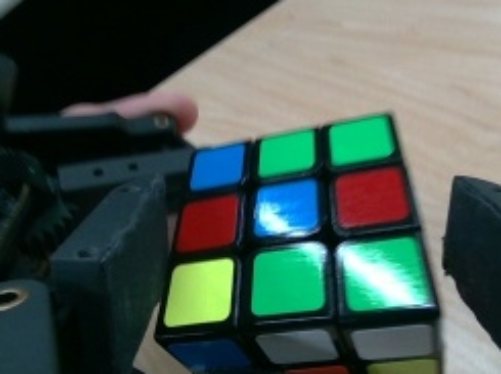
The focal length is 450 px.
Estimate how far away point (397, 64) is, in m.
0.349
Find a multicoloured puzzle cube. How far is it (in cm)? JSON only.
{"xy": [299, 295], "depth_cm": 7.4}
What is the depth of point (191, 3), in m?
1.024
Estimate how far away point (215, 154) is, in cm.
11.1
